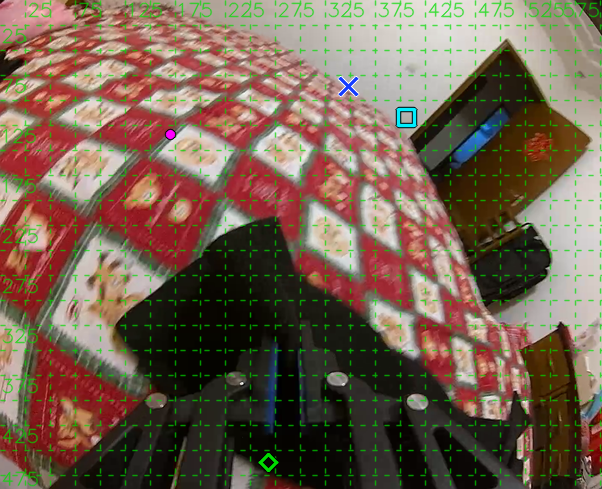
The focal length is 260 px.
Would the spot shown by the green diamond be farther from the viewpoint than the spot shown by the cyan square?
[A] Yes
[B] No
B
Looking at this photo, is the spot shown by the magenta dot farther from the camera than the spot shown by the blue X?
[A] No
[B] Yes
A
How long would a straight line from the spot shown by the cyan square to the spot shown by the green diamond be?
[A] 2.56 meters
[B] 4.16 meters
A
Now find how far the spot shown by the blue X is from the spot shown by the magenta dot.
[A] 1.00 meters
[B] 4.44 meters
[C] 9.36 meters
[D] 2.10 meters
D
